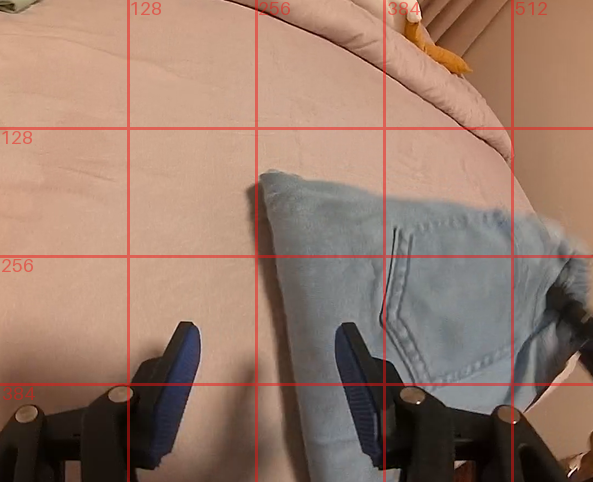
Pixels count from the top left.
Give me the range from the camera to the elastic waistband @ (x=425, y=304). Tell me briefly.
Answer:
0.191m, roughly.
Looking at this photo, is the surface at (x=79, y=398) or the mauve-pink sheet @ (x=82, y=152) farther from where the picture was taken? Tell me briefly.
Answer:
Probably the mauve-pink sheet @ (x=82, y=152).
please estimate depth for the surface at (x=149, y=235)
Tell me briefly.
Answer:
Around 0.185m.
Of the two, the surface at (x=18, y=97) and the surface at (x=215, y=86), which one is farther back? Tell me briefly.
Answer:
The surface at (x=215, y=86) is the farther one.
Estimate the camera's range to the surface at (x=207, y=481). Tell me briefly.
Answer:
I'd say 0.129m.
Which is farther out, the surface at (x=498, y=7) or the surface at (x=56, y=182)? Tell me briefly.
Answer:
The surface at (x=498, y=7), by depth.
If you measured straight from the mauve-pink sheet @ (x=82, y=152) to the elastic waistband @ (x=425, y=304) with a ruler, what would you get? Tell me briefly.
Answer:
Roughly 0.244m in a straight line.
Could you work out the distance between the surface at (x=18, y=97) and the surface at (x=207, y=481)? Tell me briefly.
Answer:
The distance is about 0.294m.
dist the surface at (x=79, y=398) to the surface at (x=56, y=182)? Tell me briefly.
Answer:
Approximately 0.130m.
